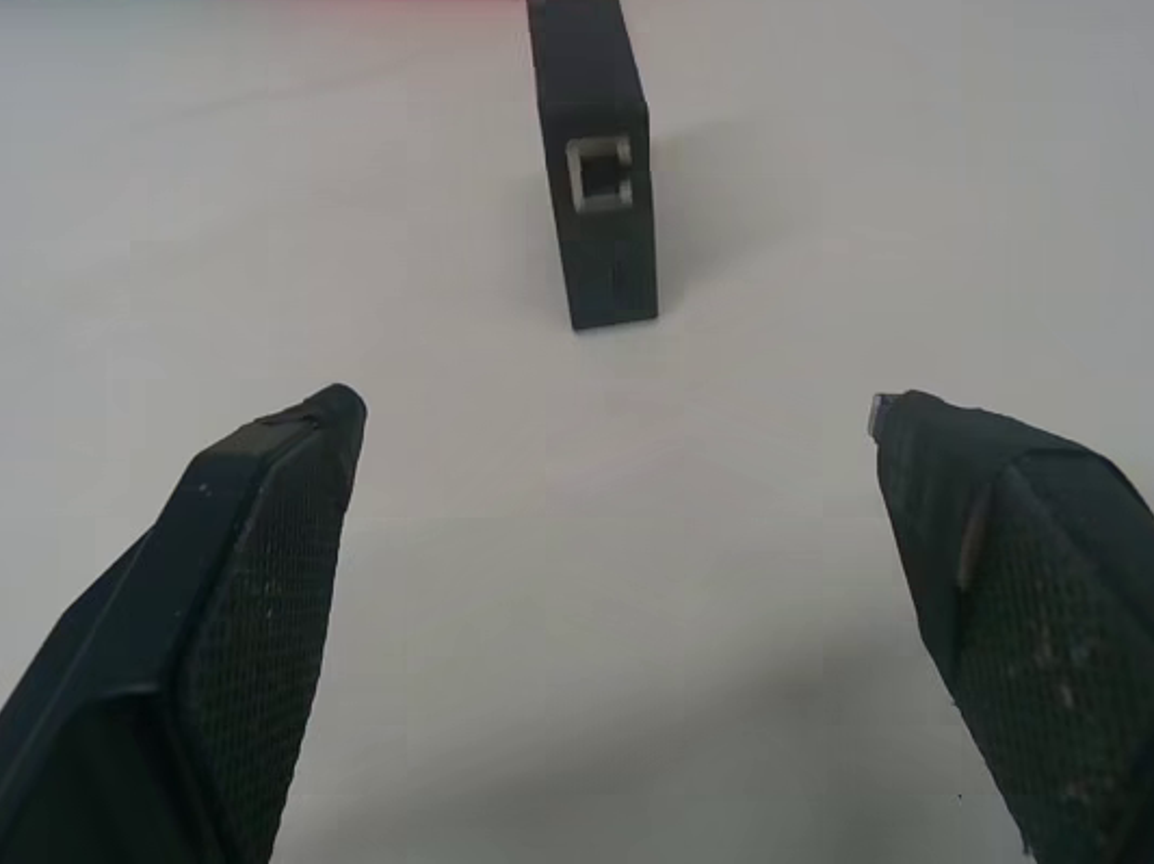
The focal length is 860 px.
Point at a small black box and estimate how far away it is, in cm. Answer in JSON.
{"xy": [596, 126], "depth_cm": 15.9}
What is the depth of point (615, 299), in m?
0.187
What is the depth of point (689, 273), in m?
0.205
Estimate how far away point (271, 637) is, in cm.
7.2
